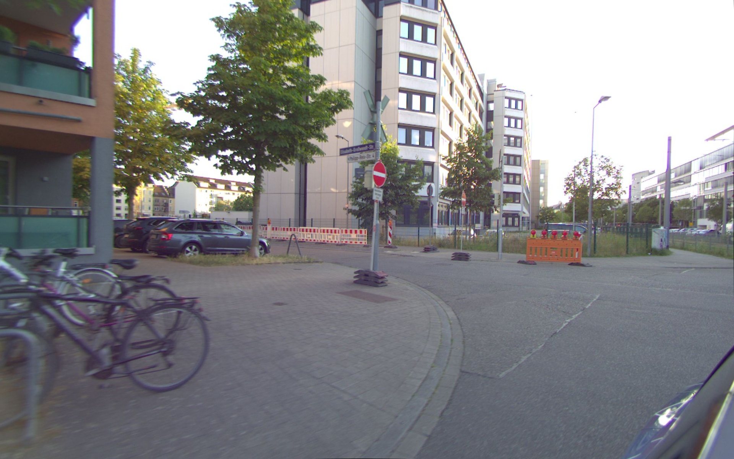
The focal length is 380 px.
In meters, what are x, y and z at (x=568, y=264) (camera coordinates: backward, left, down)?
(-15.06, -8.18, 1.48)

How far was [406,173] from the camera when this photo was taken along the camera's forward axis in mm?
28798

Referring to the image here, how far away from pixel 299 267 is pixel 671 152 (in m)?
26.6

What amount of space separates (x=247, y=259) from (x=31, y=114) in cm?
660

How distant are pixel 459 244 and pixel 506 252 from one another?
471 centimetres

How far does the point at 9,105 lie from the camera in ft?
21.9

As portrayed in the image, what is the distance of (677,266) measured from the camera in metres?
14.4

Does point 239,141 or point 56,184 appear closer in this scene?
point 56,184

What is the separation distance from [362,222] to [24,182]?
72.3ft

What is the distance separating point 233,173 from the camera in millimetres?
14235

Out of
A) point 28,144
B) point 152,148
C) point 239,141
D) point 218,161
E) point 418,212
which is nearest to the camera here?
point 28,144

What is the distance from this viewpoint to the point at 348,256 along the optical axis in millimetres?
16689

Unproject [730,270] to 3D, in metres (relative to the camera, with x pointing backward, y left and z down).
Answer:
(-13.58, -13.17, 1.56)

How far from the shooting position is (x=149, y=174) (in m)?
23.7

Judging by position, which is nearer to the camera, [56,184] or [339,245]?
[56,184]

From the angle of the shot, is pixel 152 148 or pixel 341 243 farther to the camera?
pixel 341 243

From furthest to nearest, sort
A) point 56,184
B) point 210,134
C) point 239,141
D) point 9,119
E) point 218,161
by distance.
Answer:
1. point 218,161
2. point 239,141
3. point 210,134
4. point 56,184
5. point 9,119

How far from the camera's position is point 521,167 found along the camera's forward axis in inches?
2597

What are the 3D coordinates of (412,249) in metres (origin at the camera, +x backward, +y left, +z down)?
(-20.39, -2.71, 1.29)

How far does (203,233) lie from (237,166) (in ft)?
8.58

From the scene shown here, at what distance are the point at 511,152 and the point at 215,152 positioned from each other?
62.6 metres

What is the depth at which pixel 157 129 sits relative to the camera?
1274cm

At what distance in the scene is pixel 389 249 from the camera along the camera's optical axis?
20.8m
